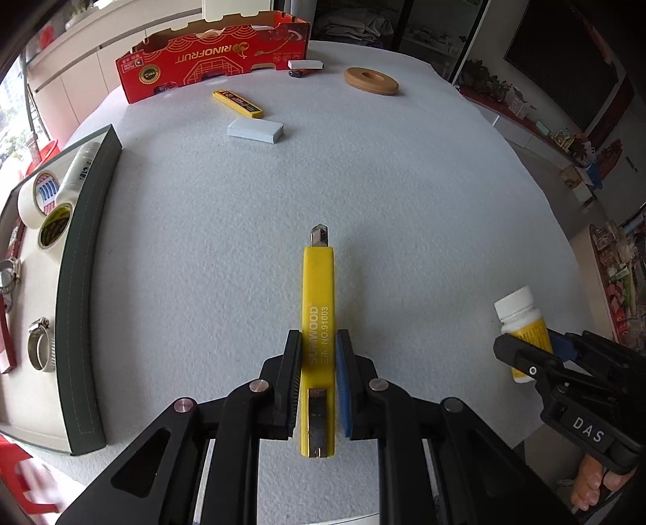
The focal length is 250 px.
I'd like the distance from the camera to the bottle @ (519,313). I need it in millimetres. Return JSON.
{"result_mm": 121}
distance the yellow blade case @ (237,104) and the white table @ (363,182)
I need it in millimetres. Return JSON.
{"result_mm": 168}
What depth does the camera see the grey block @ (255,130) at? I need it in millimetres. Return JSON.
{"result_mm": 191}
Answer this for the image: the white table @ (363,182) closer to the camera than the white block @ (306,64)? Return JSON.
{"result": true}
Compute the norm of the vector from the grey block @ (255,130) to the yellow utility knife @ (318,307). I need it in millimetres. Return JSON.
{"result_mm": 171}
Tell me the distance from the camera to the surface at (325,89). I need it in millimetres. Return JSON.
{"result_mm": 264}
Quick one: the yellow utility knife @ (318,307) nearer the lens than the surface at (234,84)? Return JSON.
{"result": true}
